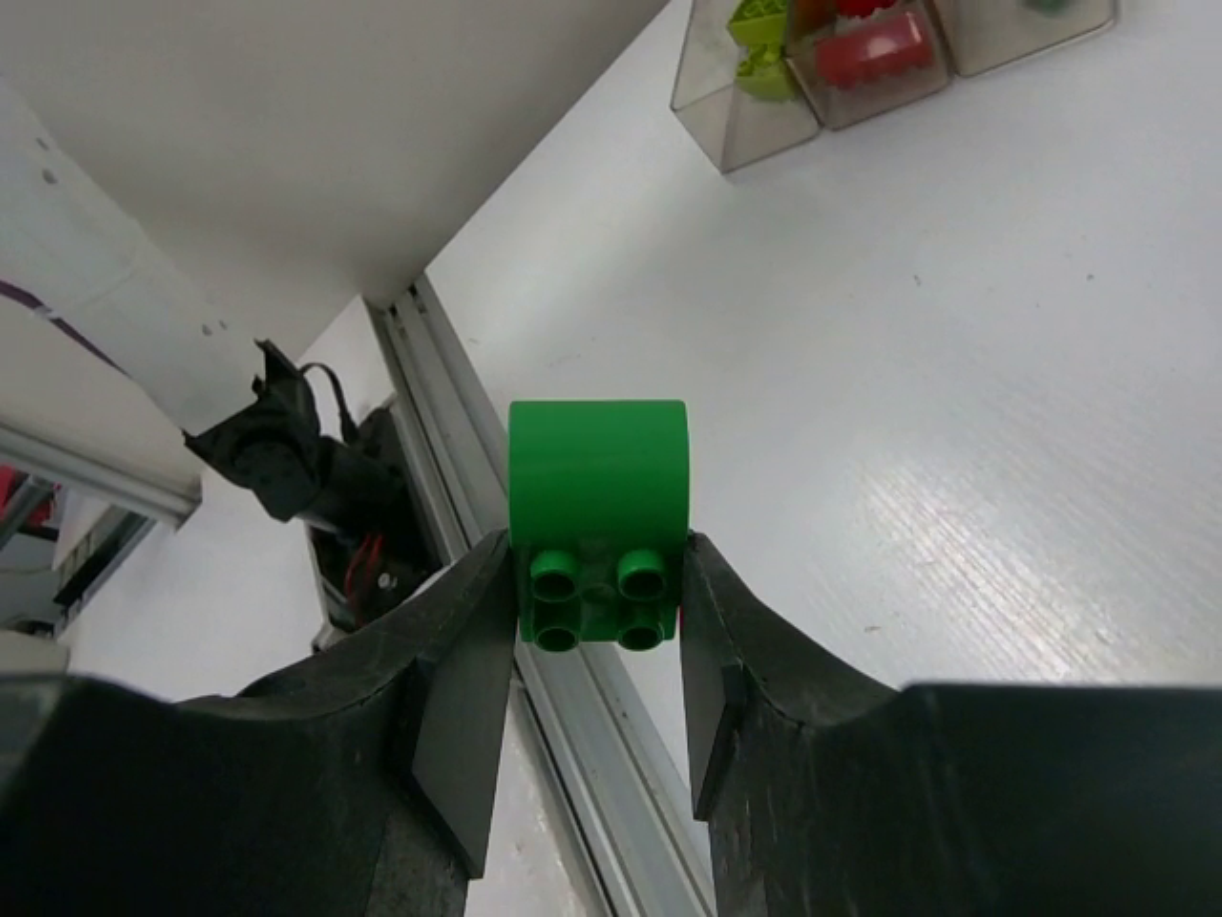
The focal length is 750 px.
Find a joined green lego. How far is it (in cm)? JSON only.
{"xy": [596, 467], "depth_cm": 12.8}
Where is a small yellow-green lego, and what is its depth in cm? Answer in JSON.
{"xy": [760, 77], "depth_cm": 42.8}
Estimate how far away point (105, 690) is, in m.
0.04
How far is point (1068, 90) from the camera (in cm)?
37.0
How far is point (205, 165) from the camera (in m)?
0.65
